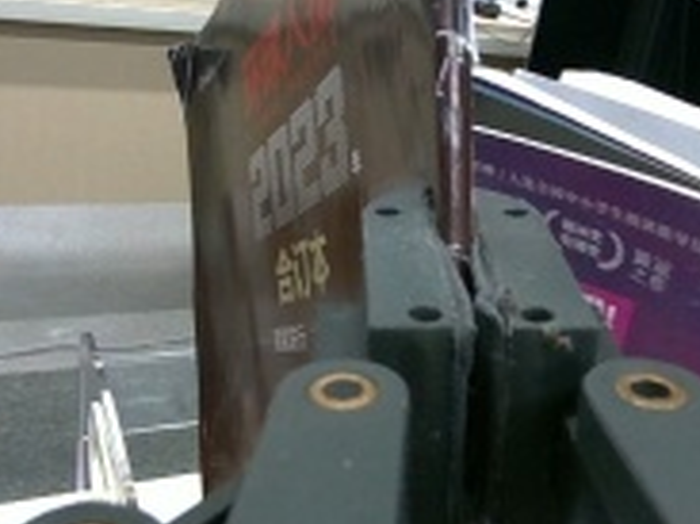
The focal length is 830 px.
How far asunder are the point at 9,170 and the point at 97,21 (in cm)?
31.7

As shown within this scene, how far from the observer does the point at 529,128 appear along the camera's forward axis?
30.1 cm

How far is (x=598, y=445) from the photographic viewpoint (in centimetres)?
6.9

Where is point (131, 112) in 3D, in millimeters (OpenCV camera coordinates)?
(-402, -277, 1530)

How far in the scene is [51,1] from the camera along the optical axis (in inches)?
53.78

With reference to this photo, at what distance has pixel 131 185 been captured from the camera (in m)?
1.603

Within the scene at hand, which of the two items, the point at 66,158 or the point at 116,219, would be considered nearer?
the point at 66,158

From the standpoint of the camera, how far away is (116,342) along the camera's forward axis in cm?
179.0

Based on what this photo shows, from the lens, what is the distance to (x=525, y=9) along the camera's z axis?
183.6cm

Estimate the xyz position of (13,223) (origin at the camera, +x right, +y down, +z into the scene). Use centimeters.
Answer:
(-88.5, -10.4, 221.0)

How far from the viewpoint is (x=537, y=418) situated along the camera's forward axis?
0.267 ft

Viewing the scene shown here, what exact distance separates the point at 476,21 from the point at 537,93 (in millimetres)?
1507

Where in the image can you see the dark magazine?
(334, 151)

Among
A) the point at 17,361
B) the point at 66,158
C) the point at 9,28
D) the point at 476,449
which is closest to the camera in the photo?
the point at 476,449

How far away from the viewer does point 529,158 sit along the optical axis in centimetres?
27.1

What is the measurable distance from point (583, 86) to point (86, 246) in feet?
6.436

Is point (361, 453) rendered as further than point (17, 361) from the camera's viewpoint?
No

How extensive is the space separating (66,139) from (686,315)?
4.671 feet
